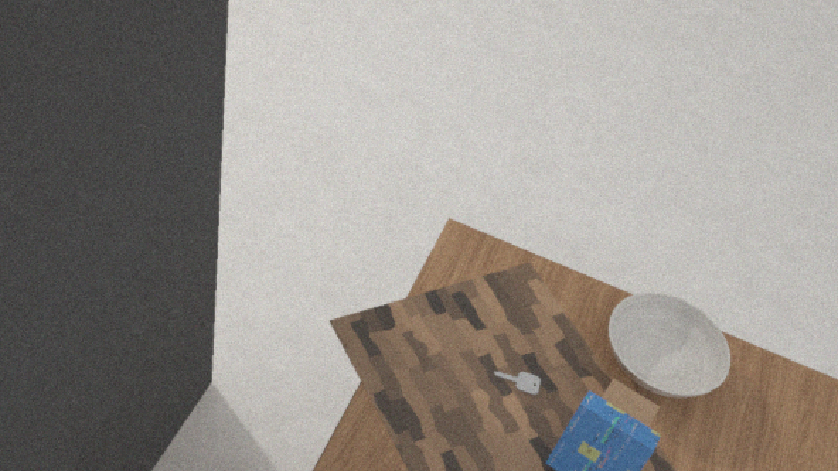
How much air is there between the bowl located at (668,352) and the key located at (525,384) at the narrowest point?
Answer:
approximately 9.3 cm
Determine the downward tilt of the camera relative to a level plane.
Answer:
approximately 46°
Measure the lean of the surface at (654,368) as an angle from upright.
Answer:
approximately 90°
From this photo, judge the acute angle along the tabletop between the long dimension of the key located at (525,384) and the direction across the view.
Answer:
approximately 15°
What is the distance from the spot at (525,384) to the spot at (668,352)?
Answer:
approximately 20.1 cm
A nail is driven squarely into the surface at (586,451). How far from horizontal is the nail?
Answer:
approximately 22°
